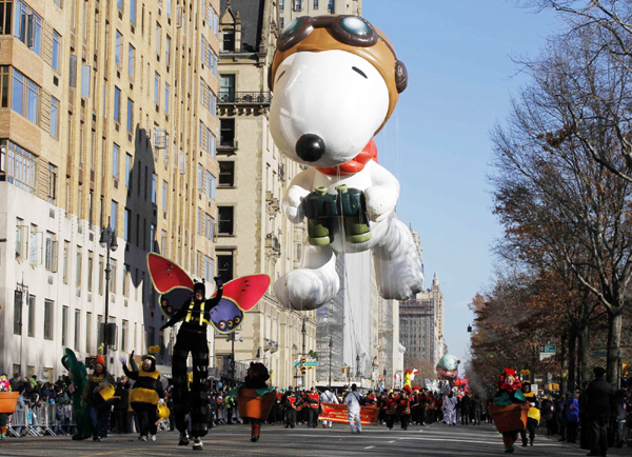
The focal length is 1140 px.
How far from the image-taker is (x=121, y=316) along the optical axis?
48.9 metres

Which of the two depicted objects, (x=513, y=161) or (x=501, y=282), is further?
(x=501, y=282)

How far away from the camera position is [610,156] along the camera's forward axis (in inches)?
1398

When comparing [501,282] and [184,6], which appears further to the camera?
[501,282]

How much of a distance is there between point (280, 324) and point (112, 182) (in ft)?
108

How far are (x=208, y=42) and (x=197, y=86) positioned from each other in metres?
3.85

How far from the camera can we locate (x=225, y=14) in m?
78.9

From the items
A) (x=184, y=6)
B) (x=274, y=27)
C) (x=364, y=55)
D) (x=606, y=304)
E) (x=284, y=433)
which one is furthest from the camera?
(x=274, y=27)

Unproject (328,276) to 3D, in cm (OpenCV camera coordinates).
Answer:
(19, 74, 1766)

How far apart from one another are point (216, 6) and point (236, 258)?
17.1 m

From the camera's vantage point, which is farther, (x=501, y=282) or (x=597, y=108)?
(x=501, y=282)

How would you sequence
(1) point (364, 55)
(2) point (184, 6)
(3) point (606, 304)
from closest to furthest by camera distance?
(1) point (364, 55)
(3) point (606, 304)
(2) point (184, 6)

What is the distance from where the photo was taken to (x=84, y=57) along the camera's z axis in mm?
44594

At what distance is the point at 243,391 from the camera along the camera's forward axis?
20281mm

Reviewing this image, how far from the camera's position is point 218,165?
243ft

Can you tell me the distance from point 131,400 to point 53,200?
21717 millimetres

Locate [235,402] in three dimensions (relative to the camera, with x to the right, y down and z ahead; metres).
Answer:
(-3.21, 6.95, 45.44)

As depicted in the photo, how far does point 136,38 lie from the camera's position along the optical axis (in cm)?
5150

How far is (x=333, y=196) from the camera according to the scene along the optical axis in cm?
1711

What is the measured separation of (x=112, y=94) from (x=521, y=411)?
98.5ft

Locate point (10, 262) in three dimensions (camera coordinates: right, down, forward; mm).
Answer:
(-9680, 1083, 36031)

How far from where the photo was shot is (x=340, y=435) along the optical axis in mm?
27625

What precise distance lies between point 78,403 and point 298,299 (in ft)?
21.4
